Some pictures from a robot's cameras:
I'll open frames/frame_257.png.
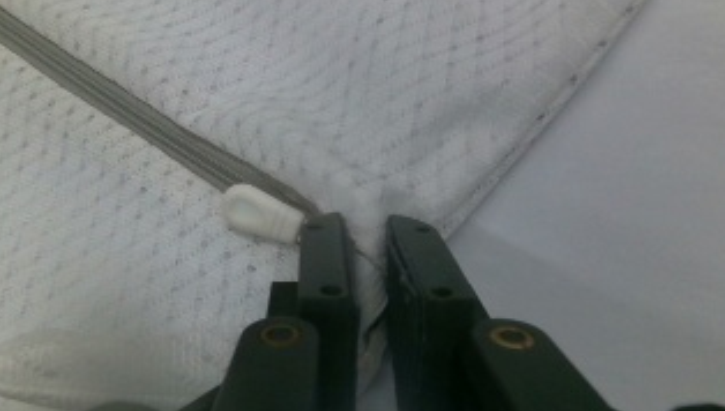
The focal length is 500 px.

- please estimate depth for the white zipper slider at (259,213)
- Around 9.8 cm.
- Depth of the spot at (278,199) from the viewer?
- Its depth is about 10.7 cm.
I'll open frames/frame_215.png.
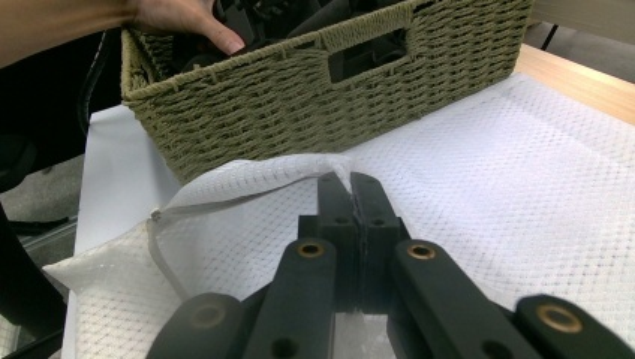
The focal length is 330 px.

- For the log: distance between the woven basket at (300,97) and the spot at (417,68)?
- Looks like 12.2 cm.
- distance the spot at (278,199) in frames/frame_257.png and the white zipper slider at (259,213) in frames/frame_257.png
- Straight line: 1.0 cm.
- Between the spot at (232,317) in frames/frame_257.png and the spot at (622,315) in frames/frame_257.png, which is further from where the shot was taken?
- the spot at (622,315) in frames/frame_257.png
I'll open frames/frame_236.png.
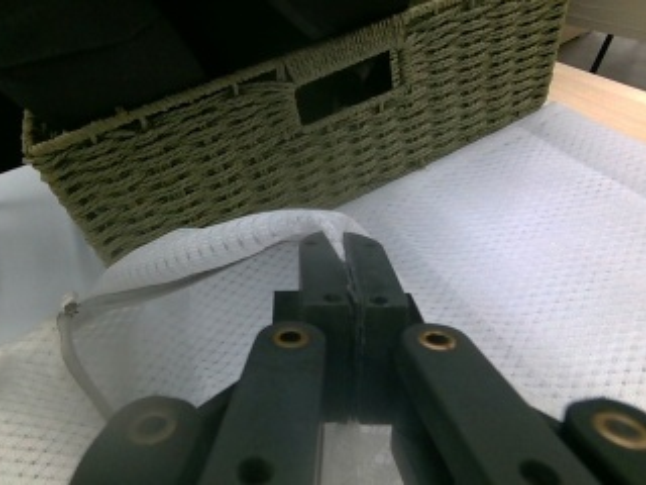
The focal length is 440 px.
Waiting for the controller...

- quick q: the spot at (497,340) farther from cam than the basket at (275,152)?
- Nope.
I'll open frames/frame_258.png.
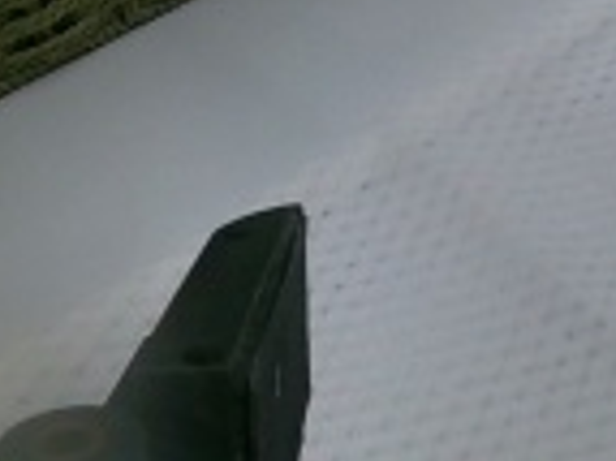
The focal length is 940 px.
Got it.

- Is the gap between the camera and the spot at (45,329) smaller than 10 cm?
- Nope.
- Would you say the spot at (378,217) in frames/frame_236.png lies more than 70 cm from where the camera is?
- Nope.
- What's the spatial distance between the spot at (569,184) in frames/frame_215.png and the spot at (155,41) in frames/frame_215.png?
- Around 48.2 cm.
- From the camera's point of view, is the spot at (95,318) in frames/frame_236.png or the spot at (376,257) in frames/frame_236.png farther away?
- I'd go with the spot at (95,318) in frames/frame_236.png.
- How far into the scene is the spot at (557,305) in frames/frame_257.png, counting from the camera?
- It's 11.8 cm away.
